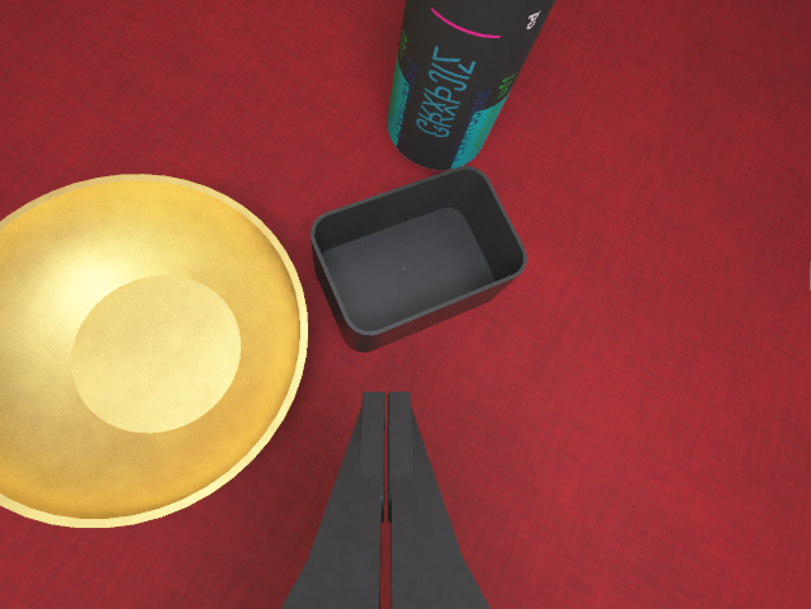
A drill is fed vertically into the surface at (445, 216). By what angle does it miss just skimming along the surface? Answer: 89 degrees.
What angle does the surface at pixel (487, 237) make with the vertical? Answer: 0 degrees.
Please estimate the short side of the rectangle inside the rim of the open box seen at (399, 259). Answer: 5.2 centimeters.
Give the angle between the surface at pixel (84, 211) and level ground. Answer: 64 degrees.
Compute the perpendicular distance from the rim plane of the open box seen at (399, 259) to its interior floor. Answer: 3.7 centimeters.
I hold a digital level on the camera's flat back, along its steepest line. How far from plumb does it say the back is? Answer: 73 degrees.
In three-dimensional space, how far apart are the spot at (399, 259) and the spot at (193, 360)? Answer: 10.4 centimeters.
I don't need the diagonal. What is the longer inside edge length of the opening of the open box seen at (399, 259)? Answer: 7.9 centimeters.
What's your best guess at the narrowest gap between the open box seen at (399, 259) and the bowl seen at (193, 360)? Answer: 1.0 centimeters.
